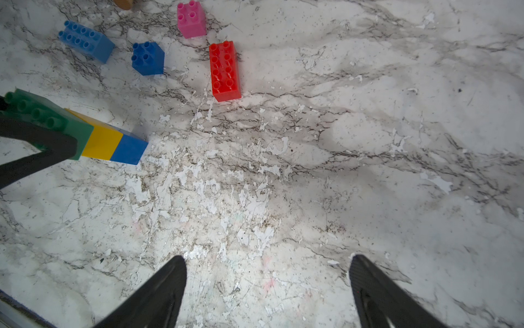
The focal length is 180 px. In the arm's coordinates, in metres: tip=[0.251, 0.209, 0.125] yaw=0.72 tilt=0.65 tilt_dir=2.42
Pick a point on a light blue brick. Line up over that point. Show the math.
Light blue brick: pixel (86, 41)
Going straight down, the gripper lands at: (273, 230)
Gap right in the picture ≈ -0.254 m
Gap up in the picture ≈ 0.227 m
Picture right, in the arm's axes = (cos(yaw), sin(yaw)) = (cos(0.72), sin(0.72)) = (0.752, 0.659)
Picture up, in the arm's axes = (-sin(yaw), cos(yaw)) = (-0.659, 0.752)
Move = gap right · picture right + gap up · picture up = -0.254 · (0.752, 0.659) + 0.227 · (-0.659, 0.752) = (-0.341, 0.003) m
Target = tip + move = (0.251, 0.209) + (-0.341, 0.003) = (-0.090, 0.212) m
Length of the move = √((-0.341)² + 0.003²) = 0.341 m
Lined up to begin with (within 0.02 m)? 0.341 ≥ 0.02, so no
